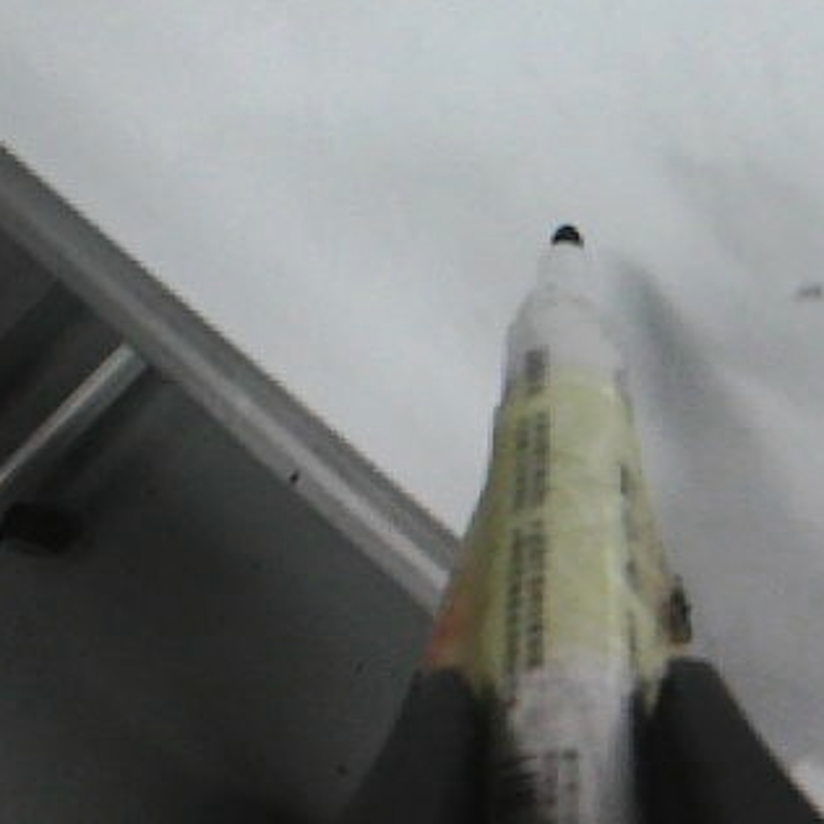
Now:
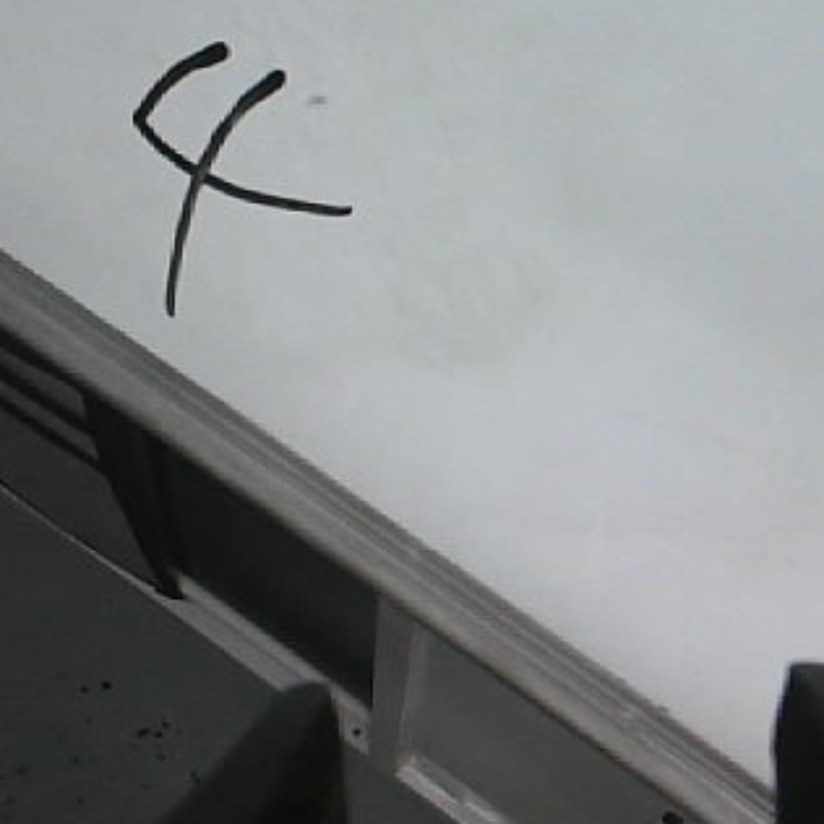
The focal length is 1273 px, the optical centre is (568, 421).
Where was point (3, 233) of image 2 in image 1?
[366, 435]
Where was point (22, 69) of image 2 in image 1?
[373, 222]
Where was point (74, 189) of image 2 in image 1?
[449, 390]
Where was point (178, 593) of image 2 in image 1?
hidden
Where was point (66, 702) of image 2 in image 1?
hidden
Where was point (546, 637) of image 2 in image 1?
out of view
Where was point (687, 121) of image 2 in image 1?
out of view
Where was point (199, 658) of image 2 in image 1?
hidden
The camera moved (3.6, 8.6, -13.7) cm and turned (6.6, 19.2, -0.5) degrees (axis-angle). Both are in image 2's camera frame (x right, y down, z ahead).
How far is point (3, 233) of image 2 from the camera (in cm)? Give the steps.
In image 1: (366, 435)
Lens distortion: small
With the camera's turn undone = (366, 435) rotated by (-6.6, -19.2, 0.5) degrees = (-120, 591)
Shift in y = 591 − 233 = 358 px
Pixels from centre = 591 − 421 = 170 px
Depth = (focal length × move down − pixels from centre × move ahead) / shift = (1273 × 8.6 − 170 × (-13.7)) / 358 = (10947.8 − (-2329)) / 358 = 13276.8 / 358 = 37.1 cm
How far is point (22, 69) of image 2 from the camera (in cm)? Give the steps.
In image 1: (373, 222)
Lens distortion: small
With the camera's turn undone = (373, 222) rotated by (-6.6, -19.2, 0.5) degrees = (-100, 353)
Shift in y = 353 − 69 = 284 px
Pixels from centre = 353 − 421 = -68 px
Depth = (focal length × move down − pixels from centre × move ahead) / shift = (1273 × 8.6 − (-68) × (-13.7)) / 284 = (10947.8 − 931.6) / 284 = 10016.2 / 284 = 35.3 cm
